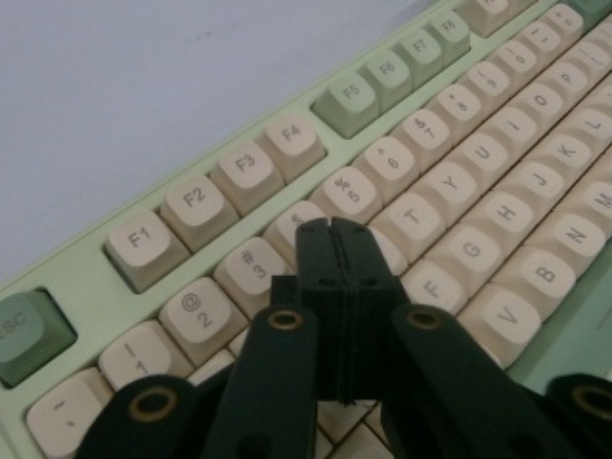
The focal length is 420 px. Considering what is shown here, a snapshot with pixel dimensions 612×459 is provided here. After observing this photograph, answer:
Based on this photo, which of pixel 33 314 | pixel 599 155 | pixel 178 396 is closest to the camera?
pixel 178 396

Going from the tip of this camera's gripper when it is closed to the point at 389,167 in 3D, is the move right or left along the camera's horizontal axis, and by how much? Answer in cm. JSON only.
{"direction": "right", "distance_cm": 2.2}

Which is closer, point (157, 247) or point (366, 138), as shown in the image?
point (157, 247)

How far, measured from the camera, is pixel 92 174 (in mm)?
168

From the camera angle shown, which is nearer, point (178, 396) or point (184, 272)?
point (178, 396)

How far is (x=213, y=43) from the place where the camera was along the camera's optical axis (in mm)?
213

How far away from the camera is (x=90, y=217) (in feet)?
0.52

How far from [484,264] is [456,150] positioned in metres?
0.04

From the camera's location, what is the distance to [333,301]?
0.247 feet

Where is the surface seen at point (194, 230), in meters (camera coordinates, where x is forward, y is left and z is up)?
(0.117, 0.032, 0.000)

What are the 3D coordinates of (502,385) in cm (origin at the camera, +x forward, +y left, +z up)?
(5.6, -2.6, -2.1)

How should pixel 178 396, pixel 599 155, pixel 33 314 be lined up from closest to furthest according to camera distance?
1. pixel 178 396
2. pixel 33 314
3. pixel 599 155

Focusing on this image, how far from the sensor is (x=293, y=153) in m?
0.13

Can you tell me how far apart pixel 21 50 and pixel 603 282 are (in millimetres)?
268

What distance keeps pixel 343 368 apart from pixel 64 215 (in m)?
0.13

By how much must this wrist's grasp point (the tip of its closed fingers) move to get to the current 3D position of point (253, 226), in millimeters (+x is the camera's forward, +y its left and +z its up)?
(11, 20, 8)

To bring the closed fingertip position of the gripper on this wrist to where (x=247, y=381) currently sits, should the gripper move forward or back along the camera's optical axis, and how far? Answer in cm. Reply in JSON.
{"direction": "back", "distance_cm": 5.8}

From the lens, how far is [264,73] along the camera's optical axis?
0.665ft

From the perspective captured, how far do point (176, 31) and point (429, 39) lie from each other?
13.3 cm

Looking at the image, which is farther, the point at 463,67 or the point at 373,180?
the point at 463,67

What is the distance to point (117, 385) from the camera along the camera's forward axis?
0.312 feet

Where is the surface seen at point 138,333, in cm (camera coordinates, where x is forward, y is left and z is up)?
(10.1, 4.2, -2.6)

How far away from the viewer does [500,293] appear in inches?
4.67

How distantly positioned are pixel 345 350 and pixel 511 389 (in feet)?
0.09

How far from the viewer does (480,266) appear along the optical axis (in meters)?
0.12

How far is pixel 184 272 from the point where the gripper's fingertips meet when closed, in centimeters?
3.9

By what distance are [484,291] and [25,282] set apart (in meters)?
0.13
